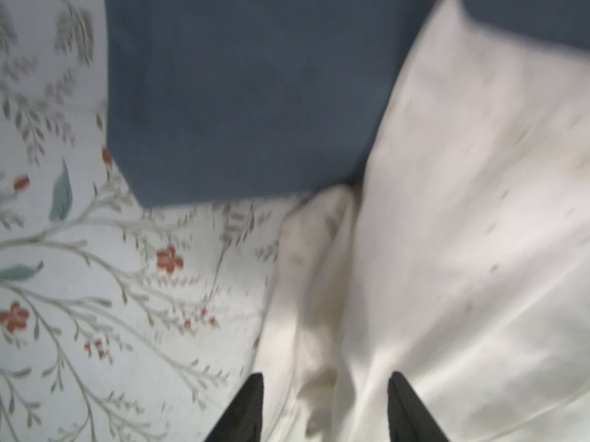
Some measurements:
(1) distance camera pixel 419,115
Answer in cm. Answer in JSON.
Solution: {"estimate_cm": 10.9}
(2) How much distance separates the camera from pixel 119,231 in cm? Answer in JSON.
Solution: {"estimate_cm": 16.1}
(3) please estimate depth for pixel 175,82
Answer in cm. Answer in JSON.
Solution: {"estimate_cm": 13.0}
